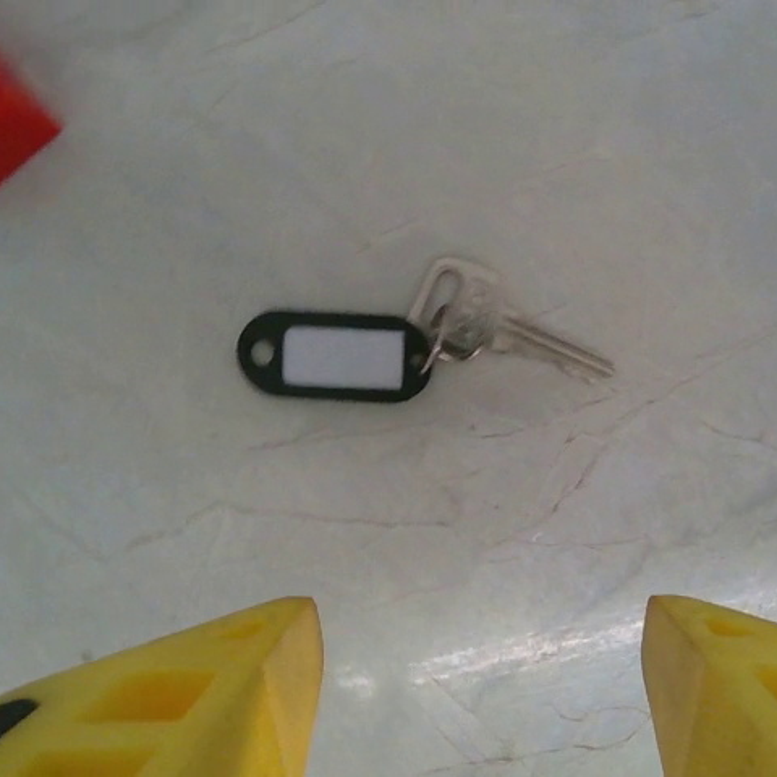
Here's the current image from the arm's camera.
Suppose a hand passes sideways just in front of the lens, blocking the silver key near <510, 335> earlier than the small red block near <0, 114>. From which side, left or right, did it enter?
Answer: Right.
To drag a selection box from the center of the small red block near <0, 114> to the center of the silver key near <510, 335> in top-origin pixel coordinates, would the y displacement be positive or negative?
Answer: Positive.
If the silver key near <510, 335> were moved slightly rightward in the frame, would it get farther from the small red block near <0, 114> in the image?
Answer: Yes.
